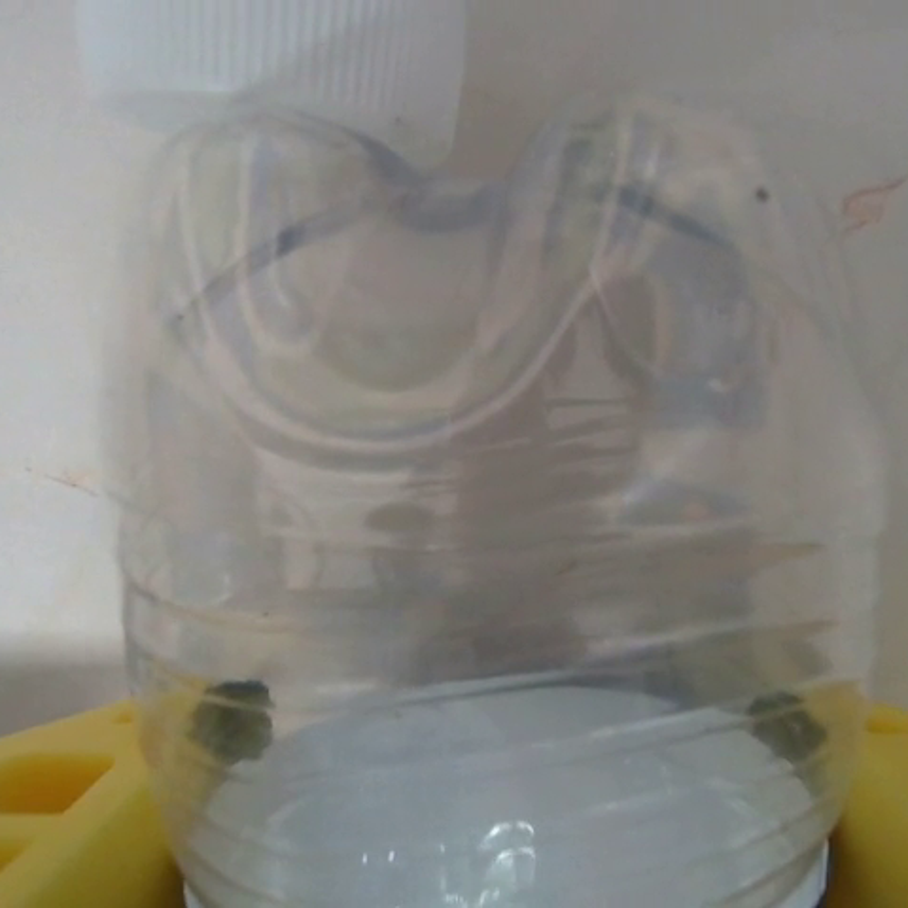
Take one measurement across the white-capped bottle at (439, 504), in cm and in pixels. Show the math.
Real size: about 10.6 cm
Endpoints: (127, 504), (882, 504)
Apparent size = 882 - 127 = 755 px
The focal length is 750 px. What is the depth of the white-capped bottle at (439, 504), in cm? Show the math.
Depth = focal length * real size / apparent size = 750 * 10.6 / 755 = 10.5 cm
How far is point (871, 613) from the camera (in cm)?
9.4
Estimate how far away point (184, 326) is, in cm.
10.4
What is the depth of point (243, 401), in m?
0.101
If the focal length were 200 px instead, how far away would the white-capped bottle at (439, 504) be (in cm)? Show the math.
Depth = focal length * real size / apparent size = 200 * 10.6 / 755 = 2.8 cm
